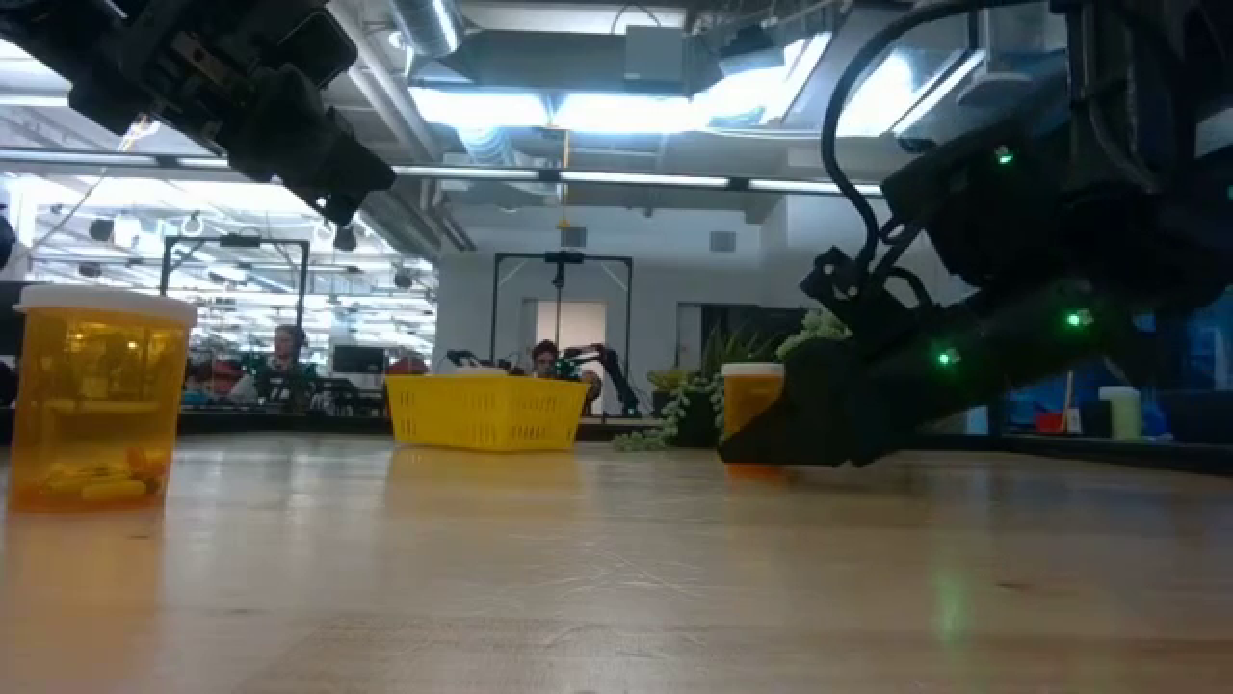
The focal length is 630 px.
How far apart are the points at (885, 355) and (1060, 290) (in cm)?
8.5
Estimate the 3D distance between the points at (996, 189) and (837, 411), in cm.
13.4
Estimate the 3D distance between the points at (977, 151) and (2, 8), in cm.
54.0
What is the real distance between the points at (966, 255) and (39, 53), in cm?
55.5
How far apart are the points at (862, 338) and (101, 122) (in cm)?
49.1
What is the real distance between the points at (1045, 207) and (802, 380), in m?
0.15
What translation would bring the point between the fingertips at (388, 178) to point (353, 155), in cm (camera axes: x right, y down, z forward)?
-1.8, -1.2, -0.5
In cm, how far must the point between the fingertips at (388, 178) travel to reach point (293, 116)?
6.4
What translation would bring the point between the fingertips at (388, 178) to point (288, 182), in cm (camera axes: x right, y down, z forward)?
-6.8, -0.2, 1.7
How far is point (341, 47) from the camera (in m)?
0.41
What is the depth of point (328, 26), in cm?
38.9
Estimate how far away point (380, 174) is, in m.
0.36
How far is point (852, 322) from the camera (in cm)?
35.5
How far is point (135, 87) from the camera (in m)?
0.29
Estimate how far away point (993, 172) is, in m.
0.30
